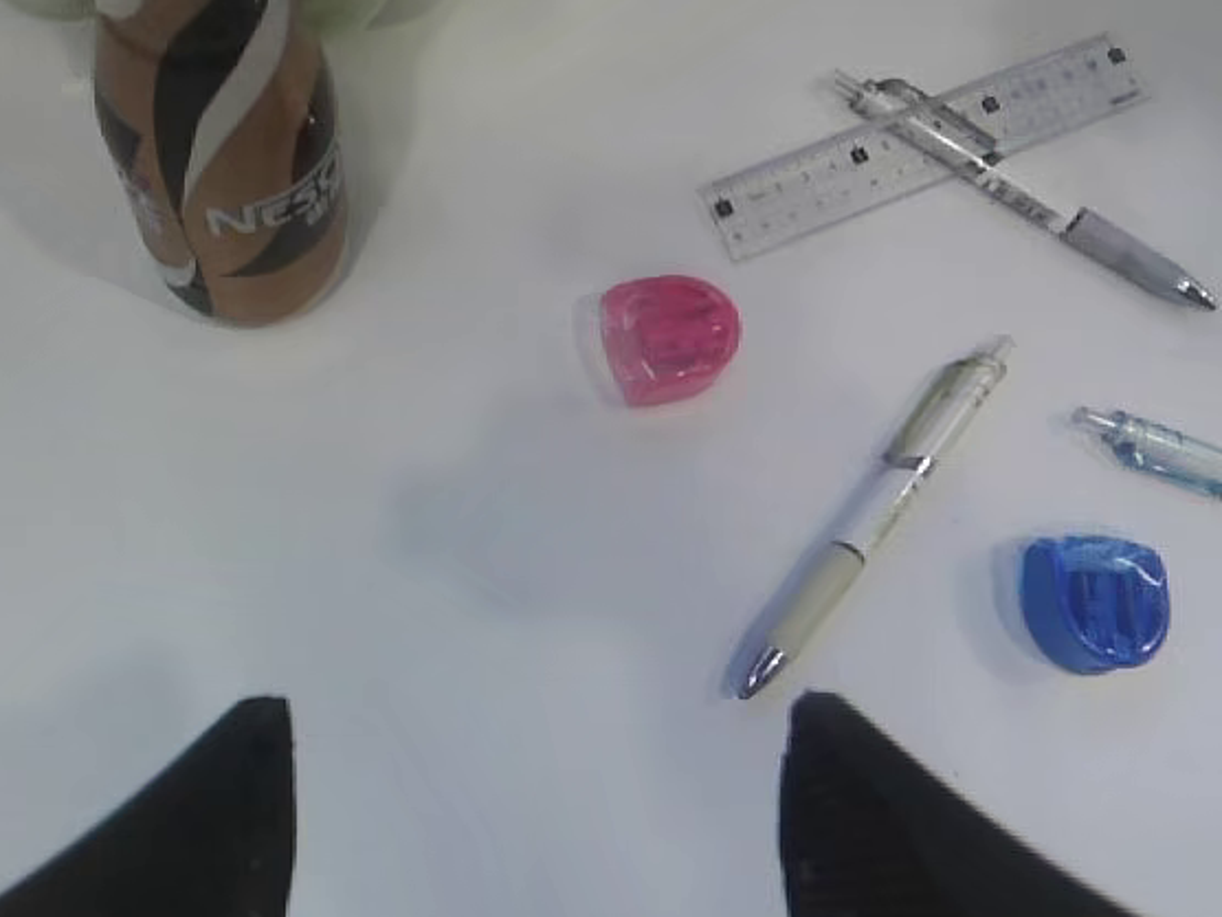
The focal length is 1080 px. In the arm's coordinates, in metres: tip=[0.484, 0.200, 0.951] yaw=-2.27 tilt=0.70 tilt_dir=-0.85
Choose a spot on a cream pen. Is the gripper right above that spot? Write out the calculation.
Cream pen: pixel (871, 520)
Spot straight below the gripper: (442, 815)
Gap right in the image ≈ 0.123 m
Gap up in the image ≈ 0.085 m
Image right, in the arm's axes = (cos(yaw), sin(yaw)) = (cos(-2.27), sin(-2.27)) = (-0.644, -0.765)
Image up, in the arm's axes = (-sin(yaw), cos(yaw)) = (0.765, -0.644)
Move = gap right · image right + gap up · image up = 0.123 · (-0.644, -0.765) + 0.085 · (0.765, -0.644) = (-0.014, -0.149) m
Target = tip + move = (0.484, 0.200) + (-0.014, -0.149) = (0.470, 0.051) m
Length of the move = √((-0.014)² + (-0.149)²) = 0.150 m
Lined up (within 0.02 m)? 0.150 ≥ 0.02, so no
